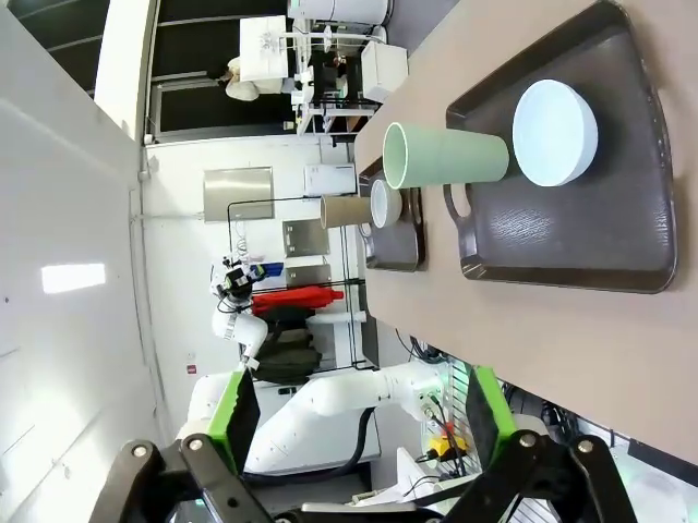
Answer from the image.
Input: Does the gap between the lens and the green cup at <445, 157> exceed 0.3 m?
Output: yes
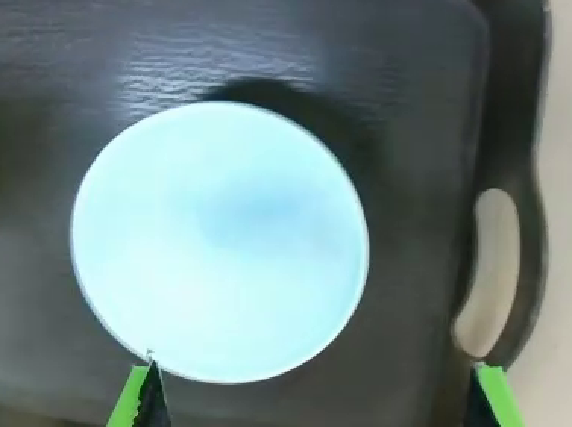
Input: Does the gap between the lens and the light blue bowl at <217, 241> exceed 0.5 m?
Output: no
